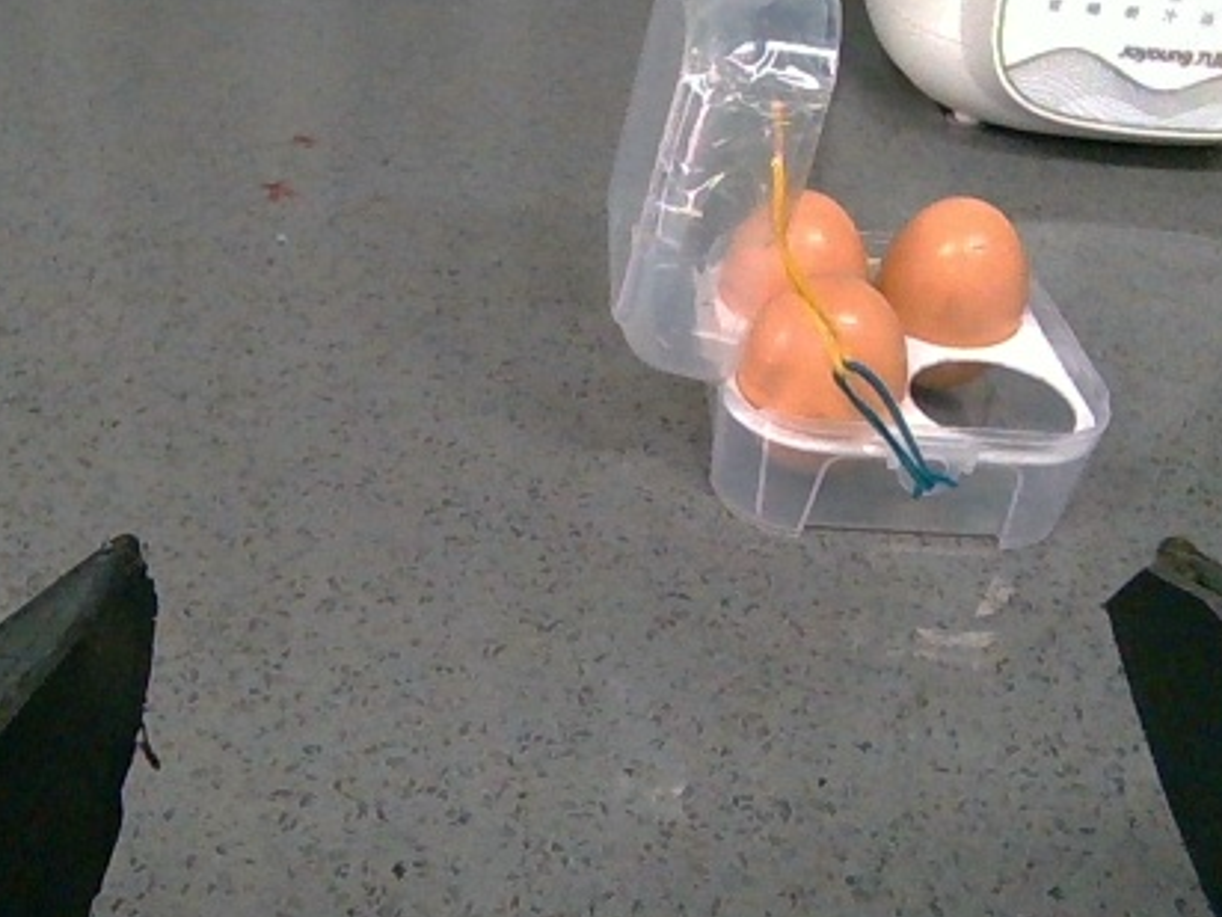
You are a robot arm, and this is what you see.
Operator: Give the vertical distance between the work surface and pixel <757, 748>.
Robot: 0.0 cm
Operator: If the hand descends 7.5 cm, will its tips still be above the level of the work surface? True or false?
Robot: True
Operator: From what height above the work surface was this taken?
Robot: 20.6 cm
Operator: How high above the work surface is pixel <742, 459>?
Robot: 1.9 cm
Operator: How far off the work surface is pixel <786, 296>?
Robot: 5.9 cm
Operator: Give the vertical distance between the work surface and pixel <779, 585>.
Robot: 0.0 cm
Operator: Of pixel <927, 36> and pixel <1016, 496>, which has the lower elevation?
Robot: Pixel <1016, 496>
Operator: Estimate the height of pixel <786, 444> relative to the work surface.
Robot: 3.0 cm
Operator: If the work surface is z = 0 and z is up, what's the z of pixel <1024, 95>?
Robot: 3.6 cm
